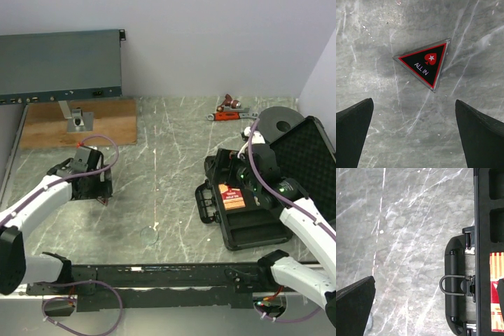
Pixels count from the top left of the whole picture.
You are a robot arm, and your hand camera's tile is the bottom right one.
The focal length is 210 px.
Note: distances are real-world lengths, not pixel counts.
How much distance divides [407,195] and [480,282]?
0.198 metres

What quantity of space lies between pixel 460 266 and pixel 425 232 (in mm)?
84

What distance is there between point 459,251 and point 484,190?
9.0 cm

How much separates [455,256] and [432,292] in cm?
7.8

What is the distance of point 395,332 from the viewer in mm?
367

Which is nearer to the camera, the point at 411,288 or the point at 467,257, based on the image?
the point at 467,257

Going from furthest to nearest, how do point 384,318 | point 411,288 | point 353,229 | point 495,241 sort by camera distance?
point 353,229 → point 384,318 → point 411,288 → point 495,241

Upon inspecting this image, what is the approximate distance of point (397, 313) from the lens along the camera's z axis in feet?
1.202

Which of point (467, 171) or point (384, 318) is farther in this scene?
point (384, 318)

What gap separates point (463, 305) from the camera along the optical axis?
30.4 centimetres

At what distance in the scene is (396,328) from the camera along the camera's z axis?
36.6cm

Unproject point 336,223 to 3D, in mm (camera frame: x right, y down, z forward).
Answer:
(-162, -56, 437)

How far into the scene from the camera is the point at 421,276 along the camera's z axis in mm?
348

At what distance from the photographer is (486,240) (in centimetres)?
24.9

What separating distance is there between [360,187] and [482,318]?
1.052 ft

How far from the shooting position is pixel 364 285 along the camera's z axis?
0.445ft

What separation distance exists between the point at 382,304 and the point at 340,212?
7.78 inches

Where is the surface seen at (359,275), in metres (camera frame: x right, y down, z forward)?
(-0.112, 0.044, 0.407)

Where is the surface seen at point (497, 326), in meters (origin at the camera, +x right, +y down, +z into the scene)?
(0.088, 0.085, 0.231)

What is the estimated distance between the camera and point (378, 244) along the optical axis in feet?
1.276

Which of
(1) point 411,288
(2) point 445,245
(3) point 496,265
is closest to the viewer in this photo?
(3) point 496,265

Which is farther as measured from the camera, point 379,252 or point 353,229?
point 353,229

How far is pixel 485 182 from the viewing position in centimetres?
25.3
